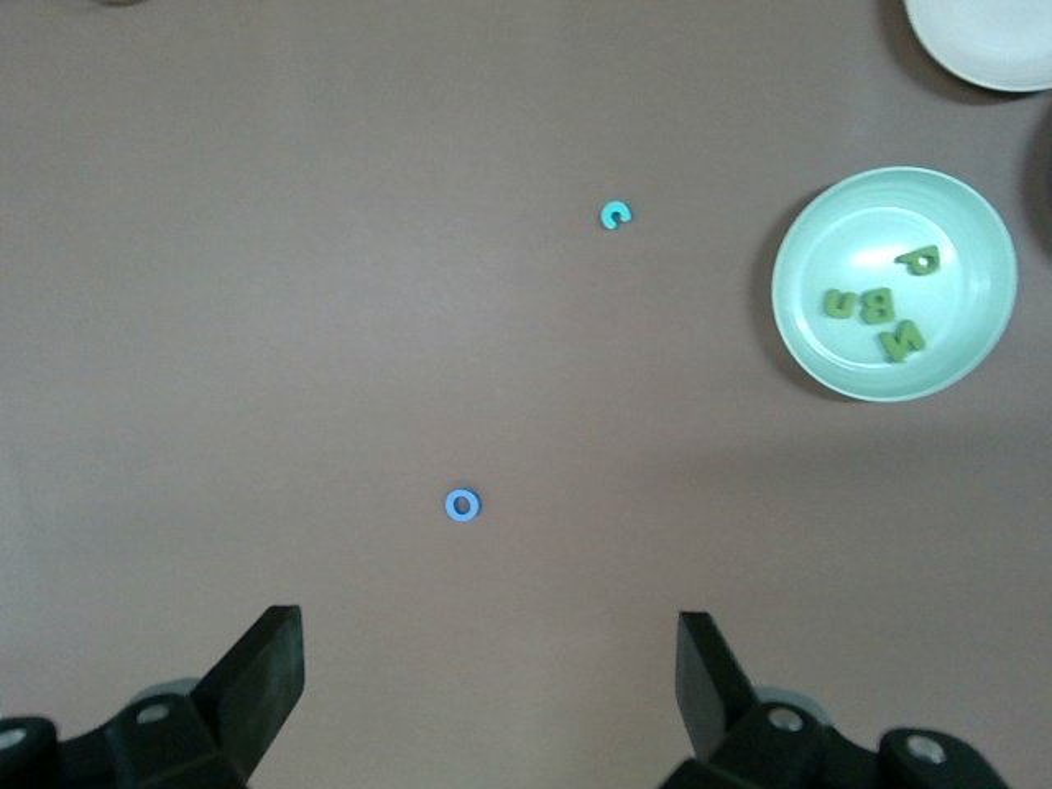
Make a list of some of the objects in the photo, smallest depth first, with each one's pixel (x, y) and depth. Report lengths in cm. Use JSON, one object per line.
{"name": "green letter", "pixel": [921, 262], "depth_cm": 55.3}
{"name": "green letter", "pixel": [878, 306], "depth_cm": 55.8}
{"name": "mint green plate", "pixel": [891, 283], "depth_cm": 55.8}
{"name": "green letter", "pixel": [906, 339], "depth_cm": 55.9}
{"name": "green letter", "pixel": [837, 304], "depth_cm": 56.2}

